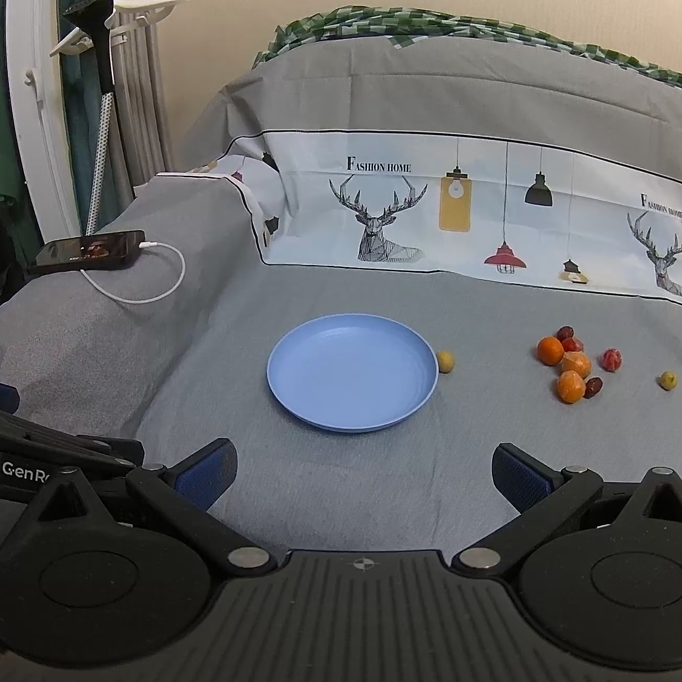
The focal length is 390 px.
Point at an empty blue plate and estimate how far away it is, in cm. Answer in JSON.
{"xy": [353, 372], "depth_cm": 48.1}
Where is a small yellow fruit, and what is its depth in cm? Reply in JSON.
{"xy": [445, 360], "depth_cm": 47.9}
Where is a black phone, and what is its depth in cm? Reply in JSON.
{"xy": [89, 249], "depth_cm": 39.3}
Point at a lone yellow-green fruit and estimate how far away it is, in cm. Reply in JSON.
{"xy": [668, 379], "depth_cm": 43.5}
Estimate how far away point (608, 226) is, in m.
0.66
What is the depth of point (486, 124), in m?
0.65
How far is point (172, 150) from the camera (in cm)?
100.3
